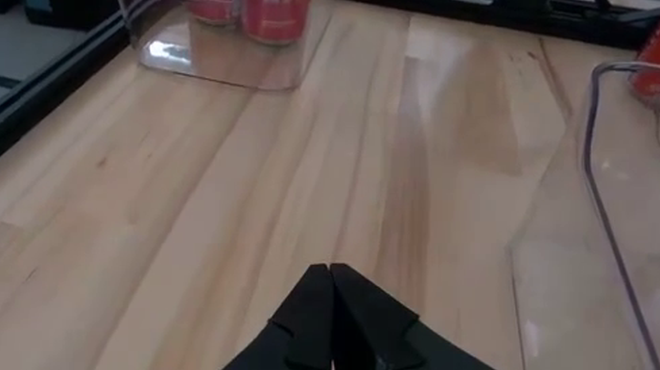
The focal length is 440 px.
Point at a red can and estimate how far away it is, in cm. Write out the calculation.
Location: (272, 15)
Opposite edges: (242, 3), (310, 3)
Span in the image = 310 - 242 = 68 px
Real span ~ 5.8 cm
Depth = focal length * real span / span in the image = 440 * 5.8 / 68 = 37.5 cm
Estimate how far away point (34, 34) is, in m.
2.18
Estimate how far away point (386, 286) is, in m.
0.24
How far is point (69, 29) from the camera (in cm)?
225.5
